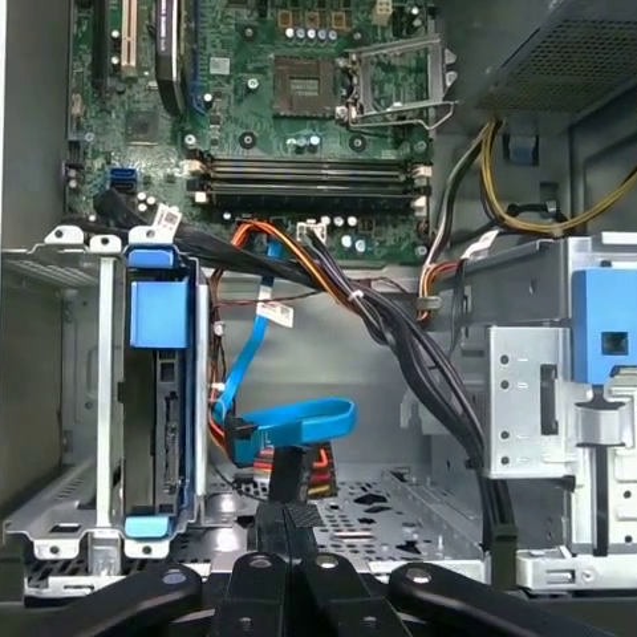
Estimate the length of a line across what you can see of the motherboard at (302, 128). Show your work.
Physical span ≈ 24.5 cm
Edge pixels: (69, 118), (431, 135)
Span in the image = sqrt((431 - 69)^2 + (135 - 118)^2) = 362 px
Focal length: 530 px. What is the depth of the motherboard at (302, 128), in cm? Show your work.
Depth = focal length * physical span / span in the image = 530 * 24.5 / 362 = 35.9 cm
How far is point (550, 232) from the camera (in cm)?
31.6
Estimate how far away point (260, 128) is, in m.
0.355
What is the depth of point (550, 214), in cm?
37.1
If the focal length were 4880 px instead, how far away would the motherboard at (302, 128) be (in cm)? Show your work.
Depth = focal length * physical span / span in the image = 4880 * 24.5 / 362 = 330.3 cm
